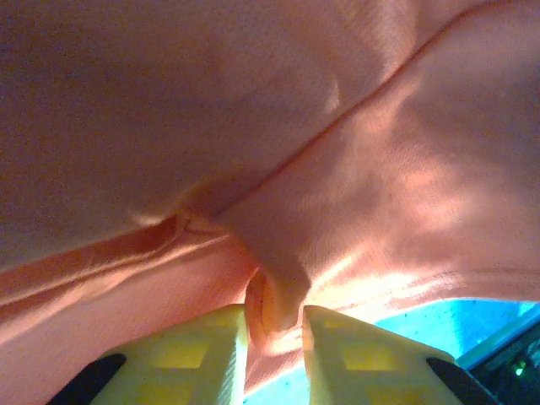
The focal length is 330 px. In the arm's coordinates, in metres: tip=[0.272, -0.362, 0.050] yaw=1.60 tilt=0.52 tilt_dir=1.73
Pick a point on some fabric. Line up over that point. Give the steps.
Fabric: pixel (276, 156)
Going straight down, the gripper lands at: (235, 271)
Offset right in the picture ~ 0.011 m
Offset up in the picture ~ 0.043 m
Picture right, in the arm's axes = (cos(yaw), sin(yaw)) = (cos(1.60), sin(1.60)) = (-0.029, 1.000)
Picture up, in the arm's axes = (-sin(yaw), cos(yaw)) = (-1.000, -0.029)
Move = offset right * picture right + offset up * picture up = 0.011 * (-0.029, 1.000) + 0.043 * (-1.000, -0.029) = (-0.043, 0.010) m
Target = tip + move = (0.272, -0.362) + (-0.043, 0.010) = (0.229, -0.352) m
Length of the move = sqrt((-0.043)**2 + 0.010**2) = 0.044 m
Lined up before the move (within 0.02 m)? 0.044 >= 0.02, so no
